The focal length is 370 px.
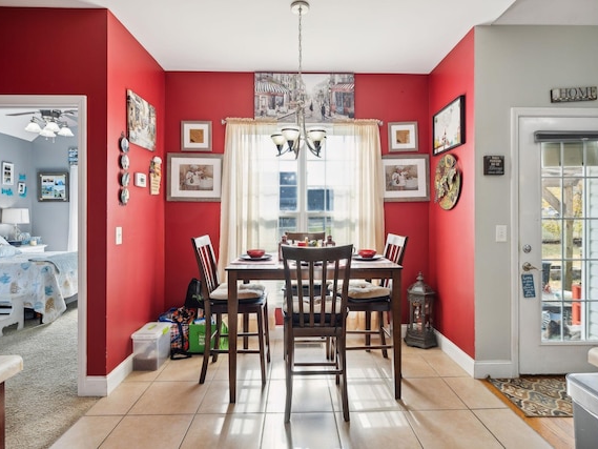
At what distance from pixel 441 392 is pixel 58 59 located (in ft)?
12.0

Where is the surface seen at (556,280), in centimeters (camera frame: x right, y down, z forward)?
(206, 44, 291)

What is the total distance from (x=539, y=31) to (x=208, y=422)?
3.78m

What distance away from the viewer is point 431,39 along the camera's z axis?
322cm

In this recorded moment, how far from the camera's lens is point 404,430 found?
2.18 m

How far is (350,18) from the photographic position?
291 centimetres

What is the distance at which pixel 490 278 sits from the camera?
2933 millimetres

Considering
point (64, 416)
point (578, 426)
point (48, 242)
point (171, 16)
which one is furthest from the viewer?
point (48, 242)

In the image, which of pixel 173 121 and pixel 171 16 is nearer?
pixel 171 16

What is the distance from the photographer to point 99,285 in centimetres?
270

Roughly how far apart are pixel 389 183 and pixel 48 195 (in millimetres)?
6137

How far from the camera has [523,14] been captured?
9.12ft

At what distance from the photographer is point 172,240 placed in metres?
3.96

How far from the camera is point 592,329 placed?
2904 millimetres

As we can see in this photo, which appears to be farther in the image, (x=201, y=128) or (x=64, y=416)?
(x=201, y=128)

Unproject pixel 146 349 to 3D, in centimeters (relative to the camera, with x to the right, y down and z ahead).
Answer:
(-128, 105, 312)

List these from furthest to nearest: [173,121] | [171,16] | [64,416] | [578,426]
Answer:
[173,121]
[171,16]
[64,416]
[578,426]

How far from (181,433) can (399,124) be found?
135 inches

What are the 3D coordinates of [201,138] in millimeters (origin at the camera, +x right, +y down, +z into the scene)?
(-1041, -920, 3958)

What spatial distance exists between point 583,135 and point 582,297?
4.21 feet

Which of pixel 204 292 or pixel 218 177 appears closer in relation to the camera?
pixel 204 292

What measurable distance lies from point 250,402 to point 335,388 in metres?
0.63

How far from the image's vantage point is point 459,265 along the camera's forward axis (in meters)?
3.23
